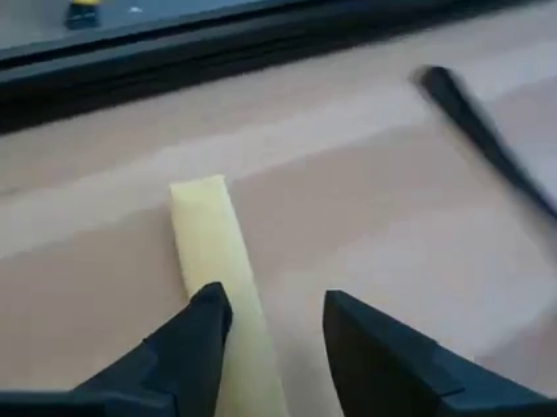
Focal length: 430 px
> I want to know the distance between the gripper fingertips and the slim black handle at pixel column 518, row 176. (Unit: cm)
approximately 12.6 cm
